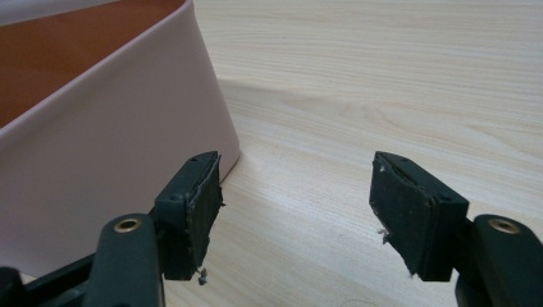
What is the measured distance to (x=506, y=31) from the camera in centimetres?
29.0

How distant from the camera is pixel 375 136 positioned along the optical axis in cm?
22.9

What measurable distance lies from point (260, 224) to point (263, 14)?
355mm

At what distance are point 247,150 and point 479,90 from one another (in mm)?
209

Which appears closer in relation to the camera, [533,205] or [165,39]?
[165,39]

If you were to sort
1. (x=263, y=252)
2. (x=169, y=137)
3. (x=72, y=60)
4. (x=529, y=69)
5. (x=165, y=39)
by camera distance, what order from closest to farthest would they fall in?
(x=165, y=39), (x=169, y=137), (x=263, y=252), (x=529, y=69), (x=72, y=60)

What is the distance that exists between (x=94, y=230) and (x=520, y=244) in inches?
5.64

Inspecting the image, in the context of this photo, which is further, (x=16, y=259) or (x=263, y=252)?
(x=263, y=252)

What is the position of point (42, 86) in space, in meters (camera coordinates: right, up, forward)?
(-0.221, 0.065, 0.267)

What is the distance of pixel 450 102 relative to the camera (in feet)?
0.779

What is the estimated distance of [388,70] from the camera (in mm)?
282

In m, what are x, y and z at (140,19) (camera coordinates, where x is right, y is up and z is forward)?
(-0.094, 0.096, 0.199)

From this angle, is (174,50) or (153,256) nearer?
(153,256)

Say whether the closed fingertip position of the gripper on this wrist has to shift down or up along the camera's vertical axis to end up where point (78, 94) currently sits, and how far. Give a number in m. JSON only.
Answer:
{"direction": "up", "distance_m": 0.030}

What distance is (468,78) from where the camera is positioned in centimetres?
25.4

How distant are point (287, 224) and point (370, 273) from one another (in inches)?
2.33

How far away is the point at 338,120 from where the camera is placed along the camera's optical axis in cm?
24.8

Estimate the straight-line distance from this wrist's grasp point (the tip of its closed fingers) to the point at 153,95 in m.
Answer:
0.082

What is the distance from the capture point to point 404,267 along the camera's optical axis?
0.524 feet

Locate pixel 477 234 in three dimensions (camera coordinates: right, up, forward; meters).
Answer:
(0.047, -0.019, 0.063)

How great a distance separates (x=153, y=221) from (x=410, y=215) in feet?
0.223

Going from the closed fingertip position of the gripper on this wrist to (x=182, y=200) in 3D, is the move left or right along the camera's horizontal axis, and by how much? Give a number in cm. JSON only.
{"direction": "left", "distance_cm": 3.1}

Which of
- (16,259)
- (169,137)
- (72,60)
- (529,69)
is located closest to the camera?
(16,259)

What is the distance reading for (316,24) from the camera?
1.239ft

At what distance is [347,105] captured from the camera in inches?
10.19

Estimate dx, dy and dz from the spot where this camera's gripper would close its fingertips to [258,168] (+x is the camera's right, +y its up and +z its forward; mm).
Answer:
(-19, -6, 117)

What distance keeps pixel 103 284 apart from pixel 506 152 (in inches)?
9.74
